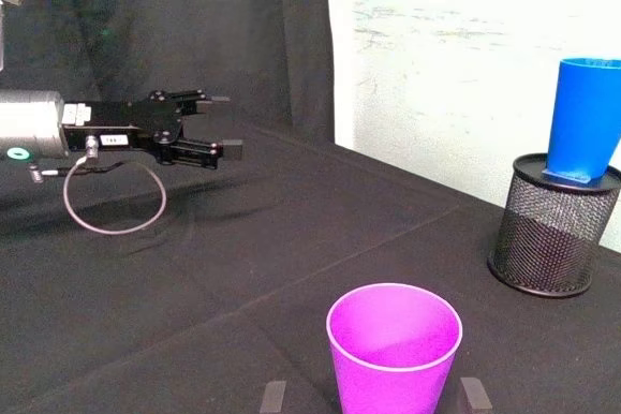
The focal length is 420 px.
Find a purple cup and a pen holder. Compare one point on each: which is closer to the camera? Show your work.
Purple cup: at (394, 333), depth ~ 23.8 cm
Pen holder: at (556, 217), depth ~ 32.2 cm
Comparison: 23.8 < 32.2
Closer: purple cup
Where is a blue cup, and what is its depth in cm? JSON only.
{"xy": [599, 91], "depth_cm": 29.4}
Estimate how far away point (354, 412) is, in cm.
20.5
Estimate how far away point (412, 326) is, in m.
0.232
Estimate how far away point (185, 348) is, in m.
0.301
